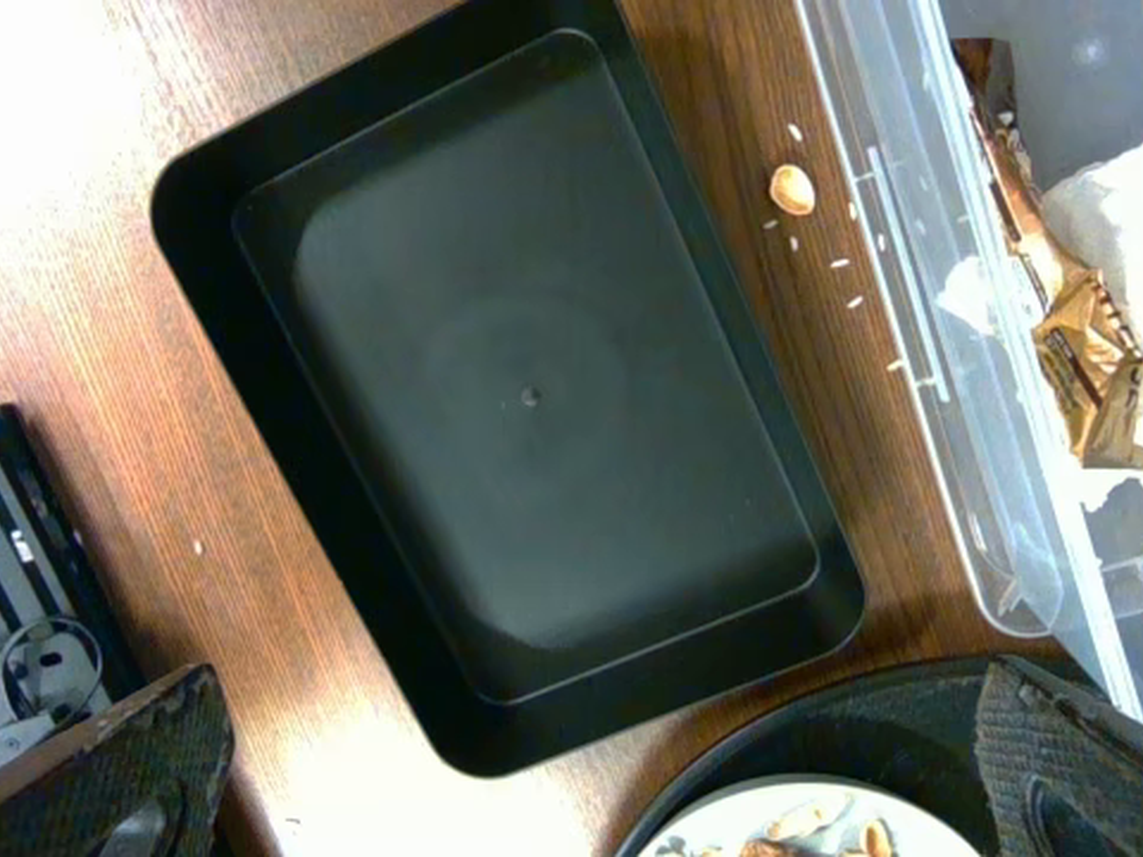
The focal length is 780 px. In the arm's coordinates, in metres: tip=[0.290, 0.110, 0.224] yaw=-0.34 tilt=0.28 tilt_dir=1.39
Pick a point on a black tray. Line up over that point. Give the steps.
Black tray: pixel (441, 241)
Spot straight below the gripper: (632, 412)
Error right in the picture: about -0.077 m
Error up in the picture: about 0.069 m
Picture right, in the arm's axes = (cos(yaw), sin(yaw)) = (cos(-0.34), sin(-0.34)) = (0.943, -0.333)
Picture up, in the arm's axes = (-sin(yaw), cos(yaw)) = (0.333, 0.943)
Move = error right * picture right + error up * picture up = -0.077 * (0.943, -0.333) + 0.069 * (0.333, 0.943) = (-0.050, 0.091) m
Target = tip + move = (0.290, 0.110) + (-0.050, 0.091) = (0.240, 0.201) m
Distance to move = sqrt((-0.050)^2 + 0.091^2) = 0.104 m
Lined up already (within 0.02 m)? 0.104 >= 0.02, so no
